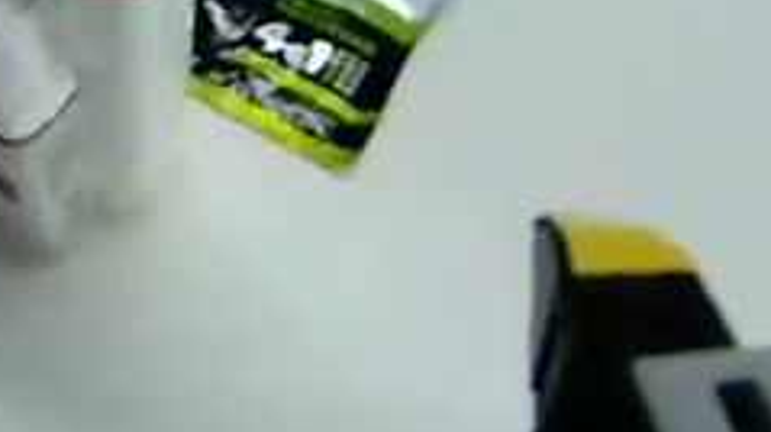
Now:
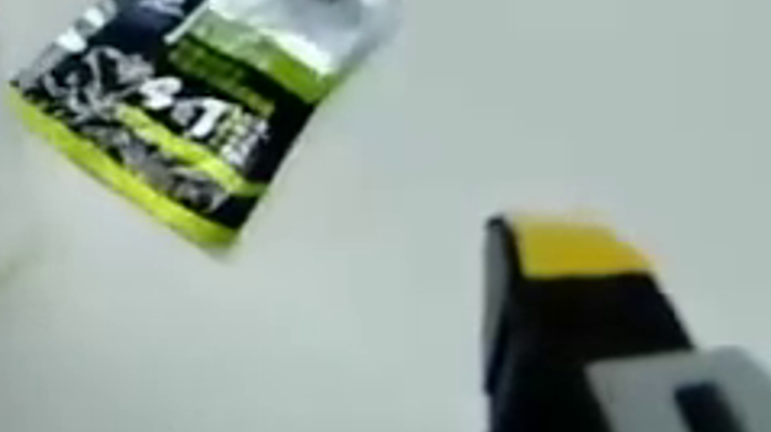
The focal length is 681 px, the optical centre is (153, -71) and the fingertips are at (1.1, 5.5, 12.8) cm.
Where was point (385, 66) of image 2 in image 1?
[464, 14]
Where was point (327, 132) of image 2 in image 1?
[422, 71]
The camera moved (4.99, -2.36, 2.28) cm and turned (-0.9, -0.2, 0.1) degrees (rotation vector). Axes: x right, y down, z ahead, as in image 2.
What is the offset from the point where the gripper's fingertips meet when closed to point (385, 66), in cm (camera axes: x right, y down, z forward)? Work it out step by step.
In image 1: (464, 14)
Lens distortion: too large to triangulate
Depth ≈ 28.3 cm
Right of the camera ≈ 10.2 cm
Down from the camera ≈ 6.0 cm
Offset = (right, down, depth) - fingertips = (10.2, 6.0, 28.3) - (1.1, 5.5, 12.8) = (9.1, 0.5, 15.5) cm
Between the fingers? no
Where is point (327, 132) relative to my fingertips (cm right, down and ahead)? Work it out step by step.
In image 1: (422, 71)
Lens distortion: too large to triangulate
Depth ≈ 25.7 cm
Right of the camera ≈ 6.9 cm
Down from the camera ≈ 8.1 cm
Offset = (right, down, depth) - fingertips = (6.9, 8.1, 25.7) - (1.1, 5.5, 12.8) = (5.8, 2.6, 12.9) cm
Between the fingers? no
